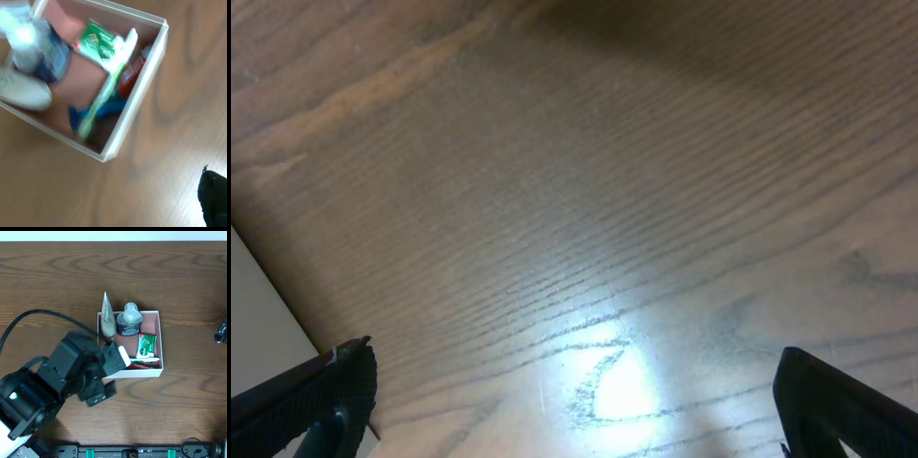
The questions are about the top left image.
Quick check: fingertips to the toothbrush at pixel (x=104, y=86), along the approach axis, how far? Use metres. Use a full sentence.
Answer: The toothbrush at pixel (x=104, y=86) lies ahead of the gripper tips, along the gripper axis, by 0.280 m.
what sideways move puts the gripper in line with the bottle at pixel (x=34, y=41)? Use metres. Use a full sentence.
Answer: To be in line with the bottle at pixel (x=34, y=41), the fingertips should slide 0.074 m to the left.
Is the container at pixel (x=140, y=92) on the gripper's line, within 0.046 m?
Answer: no
Does the hand's line of travel pass the toothbrush at pixel (x=104, y=86) at a distance of 0.03 m or less?
Answer: no
How far should the hand move laterally to line up with the green packet at pixel (x=98, y=41)? Use metres. Use a full sentence.
Answer: Centering the tool tip on the green packet at pixel (x=98, y=41) calls for a sideways translation of 0.014 m to the right.
vertical offset, wrist-cam image, gripper line to the bottle at pixel (x=34, y=41)
Use metres. Use a full sentence.
Answer: The gripper's vertical error to the bottle at pixel (x=34, y=41), expressed in its own frame, is 0.020 m up.
